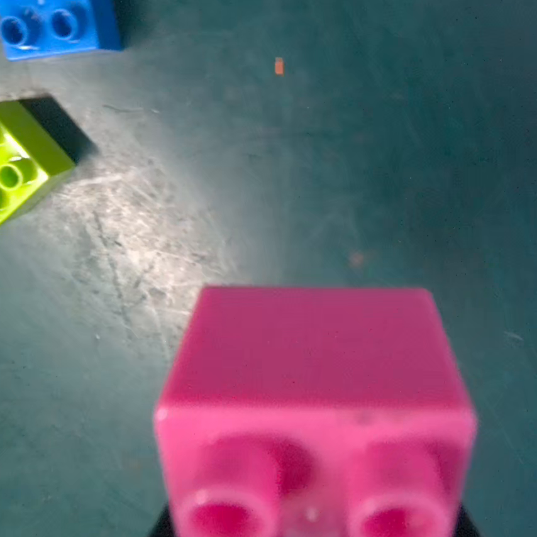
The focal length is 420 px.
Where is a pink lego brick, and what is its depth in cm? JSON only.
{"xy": [321, 420], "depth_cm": 5.6}
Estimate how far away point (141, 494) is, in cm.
20.8
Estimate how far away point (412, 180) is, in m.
0.171
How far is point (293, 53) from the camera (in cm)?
15.8
